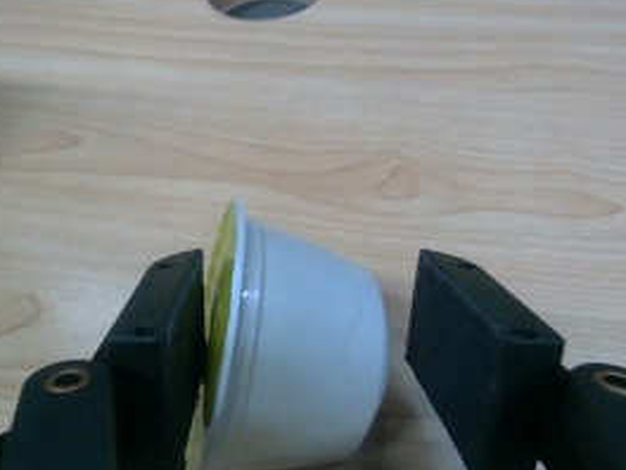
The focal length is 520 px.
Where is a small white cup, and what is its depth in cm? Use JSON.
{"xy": [295, 347], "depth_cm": 7.6}
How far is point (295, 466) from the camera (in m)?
0.089
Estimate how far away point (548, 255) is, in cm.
13.3
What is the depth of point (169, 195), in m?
0.155
